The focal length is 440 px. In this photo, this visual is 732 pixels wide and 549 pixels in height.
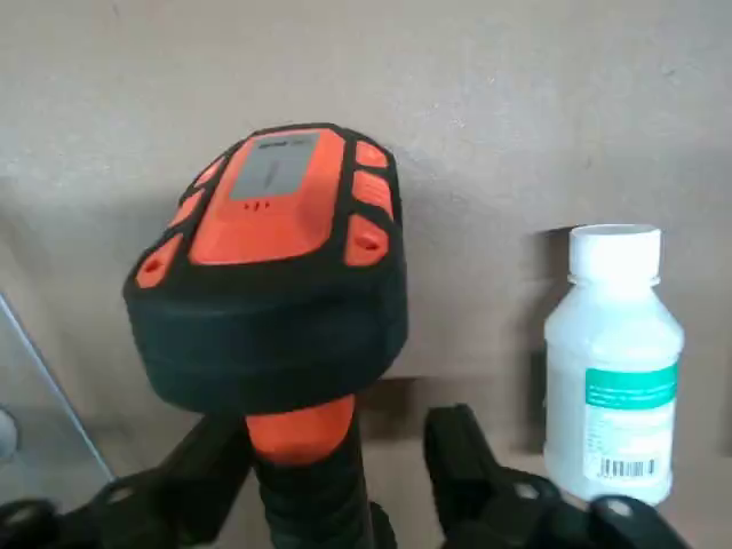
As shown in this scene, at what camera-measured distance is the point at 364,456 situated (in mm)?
205

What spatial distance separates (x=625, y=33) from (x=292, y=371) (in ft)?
0.569

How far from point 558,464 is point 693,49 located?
0.165m

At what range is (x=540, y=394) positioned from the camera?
196mm

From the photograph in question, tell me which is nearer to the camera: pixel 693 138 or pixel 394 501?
pixel 693 138

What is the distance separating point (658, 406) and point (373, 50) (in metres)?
0.162

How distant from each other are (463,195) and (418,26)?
0.064 metres

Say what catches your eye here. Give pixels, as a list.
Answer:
- barcode scanner [276,252]

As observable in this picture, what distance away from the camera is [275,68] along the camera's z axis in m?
0.166

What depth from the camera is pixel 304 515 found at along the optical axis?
119 mm

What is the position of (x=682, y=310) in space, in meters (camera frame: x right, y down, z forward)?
(0.133, 0.013, 0.187)

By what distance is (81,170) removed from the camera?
0.573 ft

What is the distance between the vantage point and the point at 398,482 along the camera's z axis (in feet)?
0.679

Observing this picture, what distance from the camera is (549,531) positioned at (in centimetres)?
8.6

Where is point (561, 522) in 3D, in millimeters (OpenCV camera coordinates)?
(38, 48, 87)

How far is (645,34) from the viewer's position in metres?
0.162

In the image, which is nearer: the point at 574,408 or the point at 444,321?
the point at 574,408

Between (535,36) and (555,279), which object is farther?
(555,279)
